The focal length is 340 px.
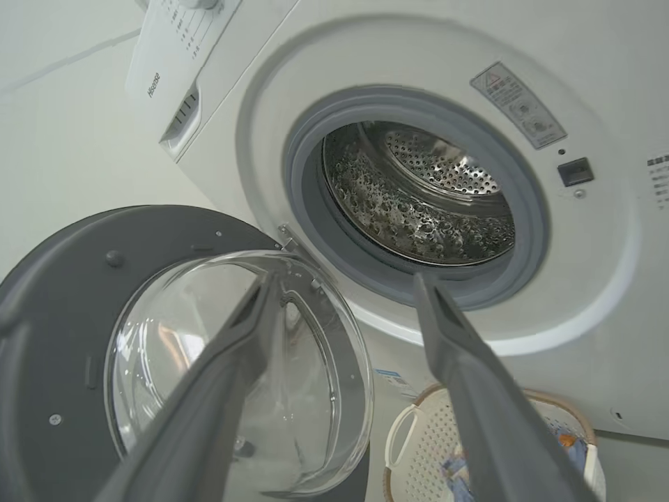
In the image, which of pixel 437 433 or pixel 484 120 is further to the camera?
pixel 437 433

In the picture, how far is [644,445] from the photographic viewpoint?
1.467 ft

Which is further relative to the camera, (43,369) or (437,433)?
(437,433)

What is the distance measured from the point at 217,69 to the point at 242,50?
0.168 feet

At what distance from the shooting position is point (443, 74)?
25.6 cm

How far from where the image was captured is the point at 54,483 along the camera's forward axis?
20.1cm

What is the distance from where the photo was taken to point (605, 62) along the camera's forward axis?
7.68 inches

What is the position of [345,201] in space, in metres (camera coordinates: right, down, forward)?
(0.016, -0.076, 0.529)

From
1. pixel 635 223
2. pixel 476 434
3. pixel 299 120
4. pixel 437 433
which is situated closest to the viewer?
pixel 476 434

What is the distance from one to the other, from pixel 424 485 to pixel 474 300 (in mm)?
337

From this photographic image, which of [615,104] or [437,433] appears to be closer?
[615,104]

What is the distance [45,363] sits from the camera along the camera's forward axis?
22.5cm

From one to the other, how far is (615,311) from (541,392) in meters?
0.197

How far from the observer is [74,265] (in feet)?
0.843

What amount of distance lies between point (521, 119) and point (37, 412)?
1.264ft

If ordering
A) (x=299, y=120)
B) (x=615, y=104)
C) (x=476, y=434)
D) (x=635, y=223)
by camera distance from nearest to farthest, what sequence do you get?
(x=476, y=434)
(x=615, y=104)
(x=635, y=223)
(x=299, y=120)

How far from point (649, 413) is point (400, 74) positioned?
0.473 m

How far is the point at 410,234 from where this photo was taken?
1.934 feet

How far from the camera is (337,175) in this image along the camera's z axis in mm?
513

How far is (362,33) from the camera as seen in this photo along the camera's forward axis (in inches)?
10.20

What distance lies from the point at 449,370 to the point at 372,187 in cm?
61.8

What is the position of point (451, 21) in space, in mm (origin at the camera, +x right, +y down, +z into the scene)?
(76, -149, 221)

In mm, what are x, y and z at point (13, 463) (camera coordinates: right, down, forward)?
(-191, 126, 195)
